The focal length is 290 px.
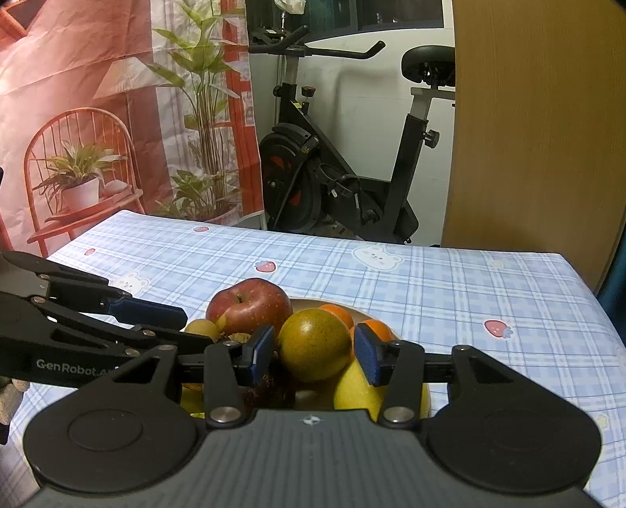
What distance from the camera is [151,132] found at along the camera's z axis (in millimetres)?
819

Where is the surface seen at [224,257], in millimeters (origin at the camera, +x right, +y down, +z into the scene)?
(-114, 5, 372)

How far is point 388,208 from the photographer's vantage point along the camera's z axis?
3.068 feet

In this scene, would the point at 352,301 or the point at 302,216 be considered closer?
the point at 352,301

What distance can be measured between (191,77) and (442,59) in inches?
31.25

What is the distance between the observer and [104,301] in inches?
6.03

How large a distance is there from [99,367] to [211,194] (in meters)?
1.05

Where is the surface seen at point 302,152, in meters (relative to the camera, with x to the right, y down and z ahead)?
(-0.040, -0.378, 1.061)

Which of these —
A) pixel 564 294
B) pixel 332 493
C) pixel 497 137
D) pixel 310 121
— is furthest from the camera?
pixel 310 121

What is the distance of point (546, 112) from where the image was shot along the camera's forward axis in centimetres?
27.4

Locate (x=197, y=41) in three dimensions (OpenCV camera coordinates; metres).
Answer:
(-0.398, -0.742, 0.781)

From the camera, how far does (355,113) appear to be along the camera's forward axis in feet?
3.86

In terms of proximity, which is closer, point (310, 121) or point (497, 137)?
point (497, 137)

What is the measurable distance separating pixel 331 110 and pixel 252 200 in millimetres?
555

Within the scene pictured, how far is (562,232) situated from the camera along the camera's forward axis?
1.052ft

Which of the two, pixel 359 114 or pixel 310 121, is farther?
pixel 359 114

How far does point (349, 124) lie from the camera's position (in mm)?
1222

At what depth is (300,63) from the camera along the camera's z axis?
122.4cm

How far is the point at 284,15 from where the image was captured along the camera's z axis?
1.21 meters

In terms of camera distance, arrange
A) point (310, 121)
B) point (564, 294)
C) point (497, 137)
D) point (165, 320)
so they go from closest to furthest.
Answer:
point (165, 320) → point (564, 294) → point (497, 137) → point (310, 121)

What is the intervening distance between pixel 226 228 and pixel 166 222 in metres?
0.14

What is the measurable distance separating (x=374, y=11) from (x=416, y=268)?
4.233 feet

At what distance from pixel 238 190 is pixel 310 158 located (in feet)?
1.01
